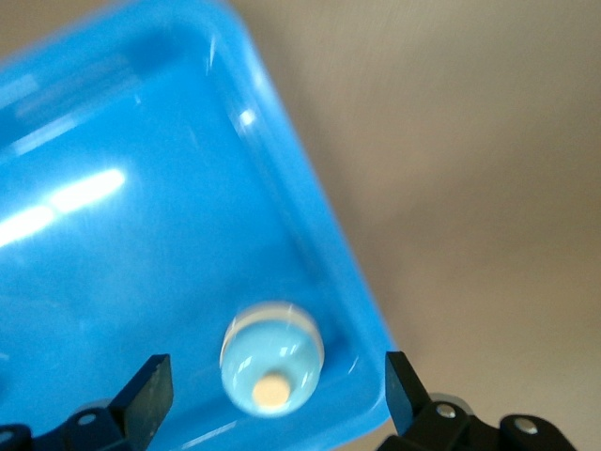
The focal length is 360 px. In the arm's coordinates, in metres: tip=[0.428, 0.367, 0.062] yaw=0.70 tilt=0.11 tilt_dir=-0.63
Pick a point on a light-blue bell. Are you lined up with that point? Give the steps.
Light-blue bell: at (273, 357)
Where the gripper would land: (281, 309)
Offset right in the image ≈ -0.003 m
Offset up in the image ≈ -0.018 m
Image right, in the arm's axes = (cos(yaw), sin(yaw)) = (cos(0.70), sin(0.70)) = (0.765, 0.644)
Image up, in the arm's axes = (-sin(yaw), cos(yaw)) = (-0.644, 0.765)
Move = offset right · image right + offset up · image up = -0.003 · (0.765, 0.644) + (-0.018) · (-0.644, 0.765) = (0.009, -0.016) m
New position = tip + move = (0.428, 0.367) + (0.009, -0.016) = (0.437, 0.351) m
Distance to move = √(0.009² + (-0.016)²) = 0.018 m
Lined up (within 0.02 m)? 0.018 < 0.02, so yes
